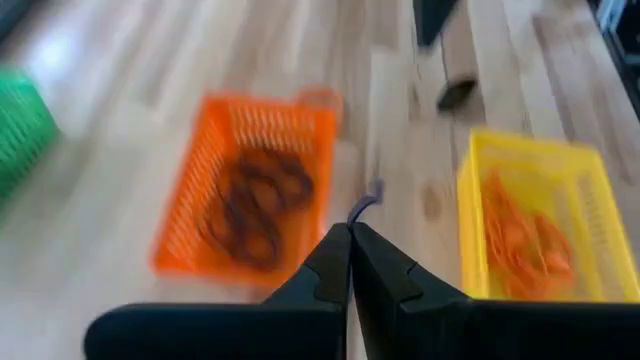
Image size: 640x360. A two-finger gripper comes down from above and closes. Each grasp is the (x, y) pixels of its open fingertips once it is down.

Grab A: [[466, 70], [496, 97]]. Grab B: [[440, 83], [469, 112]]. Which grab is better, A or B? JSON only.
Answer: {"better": "B", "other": "misses"}

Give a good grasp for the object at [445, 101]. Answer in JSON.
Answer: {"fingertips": [[443, 84], [468, 110]]}

